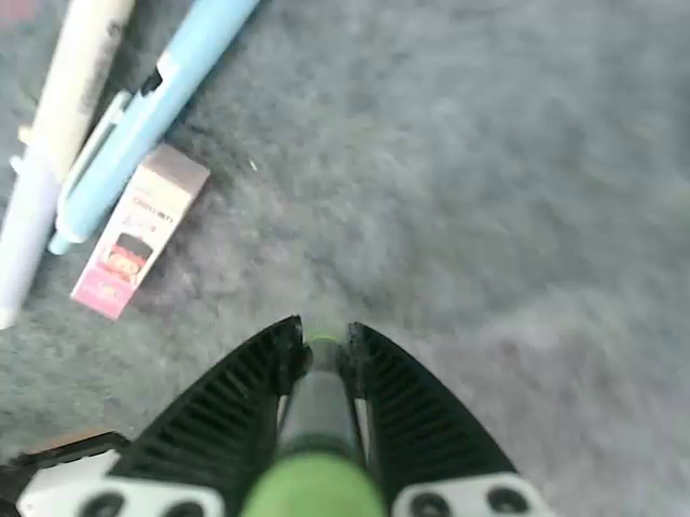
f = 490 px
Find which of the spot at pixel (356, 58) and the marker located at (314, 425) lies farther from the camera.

the spot at pixel (356, 58)

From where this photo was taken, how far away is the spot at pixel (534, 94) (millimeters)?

129 millimetres

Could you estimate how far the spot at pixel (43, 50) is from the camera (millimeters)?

131 millimetres

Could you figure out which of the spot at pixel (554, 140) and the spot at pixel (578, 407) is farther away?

the spot at pixel (578, 407)

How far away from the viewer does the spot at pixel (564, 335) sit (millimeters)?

167 millimetres

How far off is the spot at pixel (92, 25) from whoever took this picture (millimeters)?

119 millimetres

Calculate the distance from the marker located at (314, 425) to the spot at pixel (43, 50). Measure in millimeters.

121 millimetres

